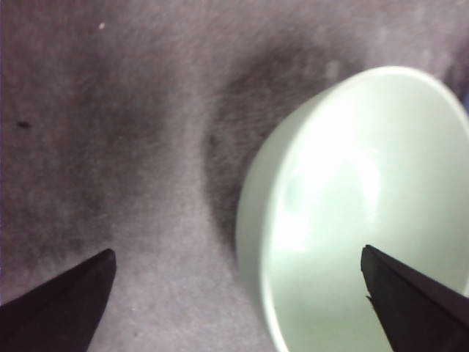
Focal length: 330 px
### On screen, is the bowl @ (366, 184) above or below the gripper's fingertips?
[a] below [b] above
[b] above

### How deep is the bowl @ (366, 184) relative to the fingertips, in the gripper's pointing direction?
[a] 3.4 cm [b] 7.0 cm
[b] 7.0 cm

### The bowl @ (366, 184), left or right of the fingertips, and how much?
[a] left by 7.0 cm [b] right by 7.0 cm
[b] right by 7.0 cm

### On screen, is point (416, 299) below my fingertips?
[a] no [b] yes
[b] yes

